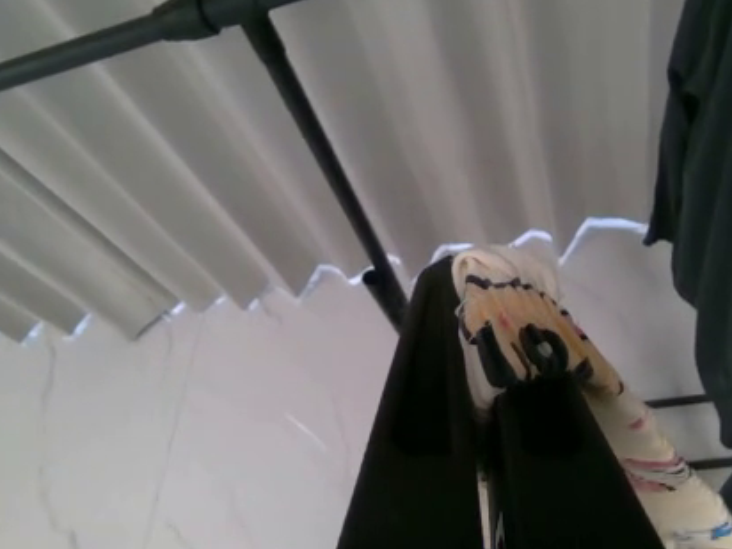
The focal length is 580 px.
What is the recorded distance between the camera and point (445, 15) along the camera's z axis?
1.058m

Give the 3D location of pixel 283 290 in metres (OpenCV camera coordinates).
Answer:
(-0.237, 0.049, 1.721)

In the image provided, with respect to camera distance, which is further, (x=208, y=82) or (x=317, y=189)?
(x=317, y=189)

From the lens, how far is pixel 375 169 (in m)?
1.375

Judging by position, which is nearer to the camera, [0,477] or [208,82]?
[208,82]

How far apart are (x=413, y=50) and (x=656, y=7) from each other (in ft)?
1.464

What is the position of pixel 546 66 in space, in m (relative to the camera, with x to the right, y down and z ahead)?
(0.359, -0.411, 1.118)

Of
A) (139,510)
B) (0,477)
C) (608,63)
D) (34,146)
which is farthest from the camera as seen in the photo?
(0,477)

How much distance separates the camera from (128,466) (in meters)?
1.616

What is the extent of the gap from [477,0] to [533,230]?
685mm

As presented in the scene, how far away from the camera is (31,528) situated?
5.298ft

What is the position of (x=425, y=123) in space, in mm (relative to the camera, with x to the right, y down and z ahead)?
(135, -332, 1268)

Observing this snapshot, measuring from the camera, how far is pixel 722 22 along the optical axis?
1.708 feet

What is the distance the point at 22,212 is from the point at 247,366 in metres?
0.694

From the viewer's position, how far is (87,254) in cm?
166.8

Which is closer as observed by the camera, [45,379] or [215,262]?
[215,262]

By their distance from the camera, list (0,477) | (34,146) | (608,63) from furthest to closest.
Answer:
(0,477) → (34,146) → (608,63)

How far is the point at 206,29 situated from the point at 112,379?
1.594 m

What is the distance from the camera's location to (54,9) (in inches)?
42.28

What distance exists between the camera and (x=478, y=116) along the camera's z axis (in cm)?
124.2

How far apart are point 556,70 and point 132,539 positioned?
1501mm

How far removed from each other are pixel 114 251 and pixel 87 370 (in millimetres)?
451

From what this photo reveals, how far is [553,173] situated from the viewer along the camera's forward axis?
1342 millimetres
